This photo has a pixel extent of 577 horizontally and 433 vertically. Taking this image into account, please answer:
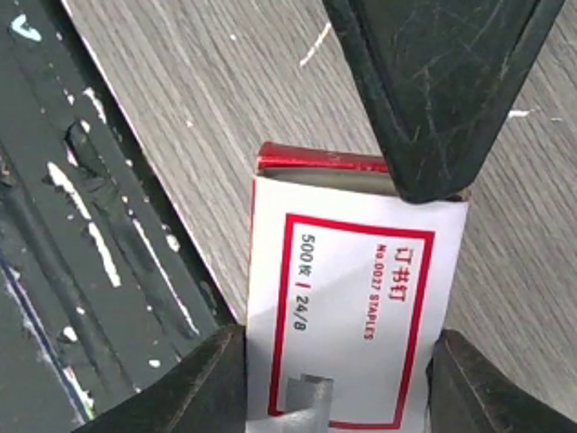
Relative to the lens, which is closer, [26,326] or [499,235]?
[499,235]

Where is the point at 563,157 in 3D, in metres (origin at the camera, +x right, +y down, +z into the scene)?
(0.088, -0.019, 0.223)

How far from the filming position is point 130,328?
9.99 inches

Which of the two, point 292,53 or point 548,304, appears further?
point 292,53

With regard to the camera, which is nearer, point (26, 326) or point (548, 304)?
point (548, 304)

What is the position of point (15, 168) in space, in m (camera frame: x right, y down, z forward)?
(-0.097, -0.017, 0.266)

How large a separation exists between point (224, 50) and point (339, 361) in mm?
146

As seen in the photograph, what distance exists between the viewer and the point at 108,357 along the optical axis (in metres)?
0.255

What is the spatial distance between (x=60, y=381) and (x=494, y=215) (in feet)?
0.527

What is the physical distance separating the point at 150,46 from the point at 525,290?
0.499 ft

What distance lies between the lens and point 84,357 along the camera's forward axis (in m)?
0.257

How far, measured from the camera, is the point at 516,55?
109 mm

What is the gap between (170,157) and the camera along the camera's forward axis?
253 mm

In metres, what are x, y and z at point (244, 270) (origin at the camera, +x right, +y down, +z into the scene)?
(-0.015, 0.018, 0.245)

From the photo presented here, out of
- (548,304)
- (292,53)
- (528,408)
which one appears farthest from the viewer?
(292,53)

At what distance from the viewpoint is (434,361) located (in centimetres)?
13.1

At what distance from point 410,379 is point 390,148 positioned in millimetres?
47

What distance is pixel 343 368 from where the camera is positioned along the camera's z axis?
0.136 m

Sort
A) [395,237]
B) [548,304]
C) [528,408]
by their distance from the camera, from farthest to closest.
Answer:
[548,304] → [395,237] → [528,408]

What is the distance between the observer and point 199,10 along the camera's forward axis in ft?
0.829

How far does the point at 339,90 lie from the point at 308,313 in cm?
12.3

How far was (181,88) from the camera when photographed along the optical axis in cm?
25.3
